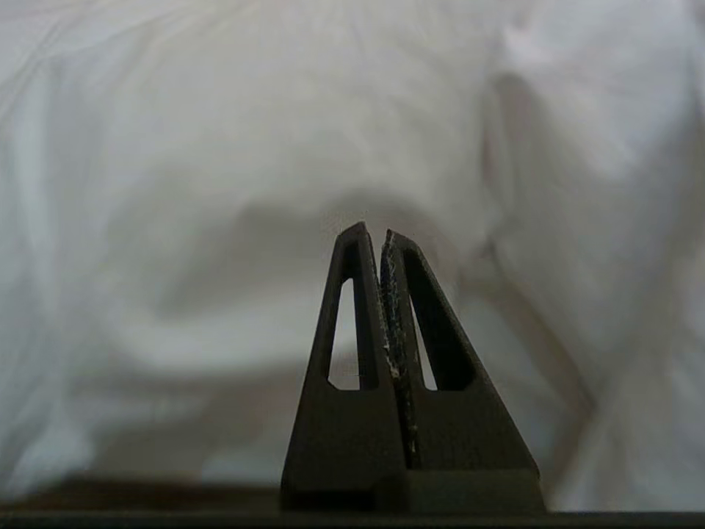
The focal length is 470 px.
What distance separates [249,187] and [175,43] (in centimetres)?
8.5

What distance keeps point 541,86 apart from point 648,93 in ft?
0.142

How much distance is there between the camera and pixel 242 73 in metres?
0.192

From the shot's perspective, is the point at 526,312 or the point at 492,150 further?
the point at 526,312

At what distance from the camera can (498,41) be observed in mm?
175

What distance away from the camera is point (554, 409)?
1.039ft

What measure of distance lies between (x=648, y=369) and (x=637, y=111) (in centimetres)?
10.1

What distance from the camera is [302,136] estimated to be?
0.185 m

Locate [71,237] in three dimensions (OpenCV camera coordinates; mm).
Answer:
(-132, -13, 216)

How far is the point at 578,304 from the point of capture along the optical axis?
8.39 inches

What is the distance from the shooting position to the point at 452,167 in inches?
7.52

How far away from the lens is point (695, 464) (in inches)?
6.60

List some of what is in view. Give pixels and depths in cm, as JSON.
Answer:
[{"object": "duvet", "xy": [240, 184], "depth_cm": 19.0}]

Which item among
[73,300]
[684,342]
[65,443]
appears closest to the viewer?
[684,342]

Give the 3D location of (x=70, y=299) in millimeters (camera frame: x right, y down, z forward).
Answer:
(-133, 16, 217)

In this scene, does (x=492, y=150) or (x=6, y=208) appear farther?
(x=6, y=208)

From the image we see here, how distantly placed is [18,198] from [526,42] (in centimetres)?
25.0

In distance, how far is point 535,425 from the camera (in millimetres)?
331
